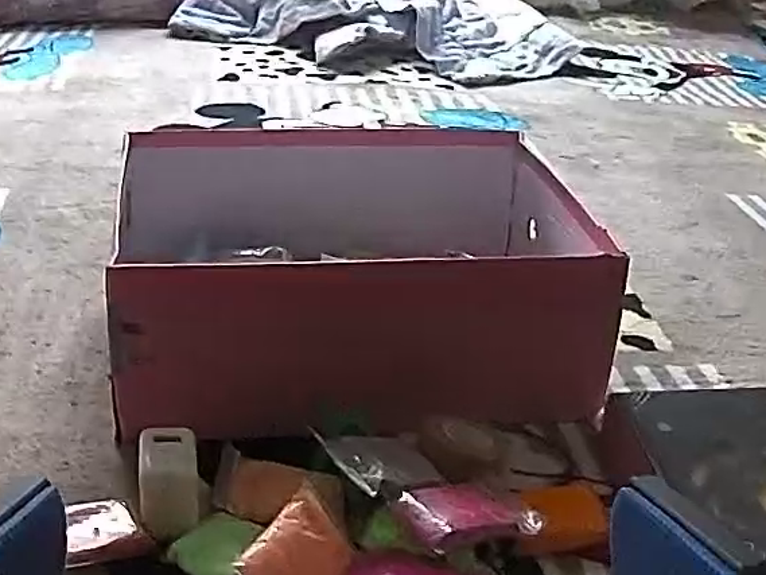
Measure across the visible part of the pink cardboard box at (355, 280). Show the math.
Physical size ~ 27.4 cm
Edges: (105, 284), (626, 277)
Size in pixels = sqrt((626 - 105)**2 + (284 - 277)**2) = 521 px
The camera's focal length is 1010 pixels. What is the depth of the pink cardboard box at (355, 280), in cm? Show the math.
Distance from the camera = focal length * physical size / size in pixels = 1010 * 27.4 / 521 = 53.1 cm
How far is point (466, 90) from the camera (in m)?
1.164
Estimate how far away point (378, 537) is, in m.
0.446
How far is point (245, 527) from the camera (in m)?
0.459
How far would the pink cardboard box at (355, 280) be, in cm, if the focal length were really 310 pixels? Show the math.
Distance from the camera = focal length * physical size / size in pixels = 310 * 27.4 / 521 = 16.3 cm
